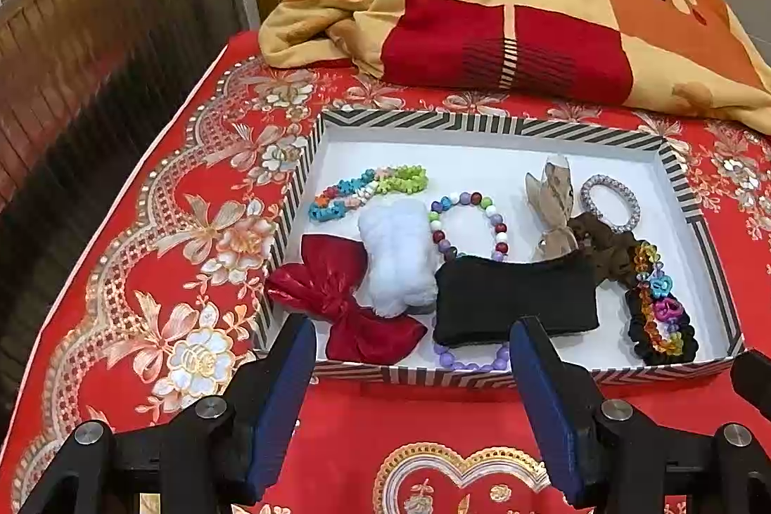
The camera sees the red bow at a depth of 0.272m.
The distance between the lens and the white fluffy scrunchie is 0.280m.
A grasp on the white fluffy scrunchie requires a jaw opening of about 0.043m.
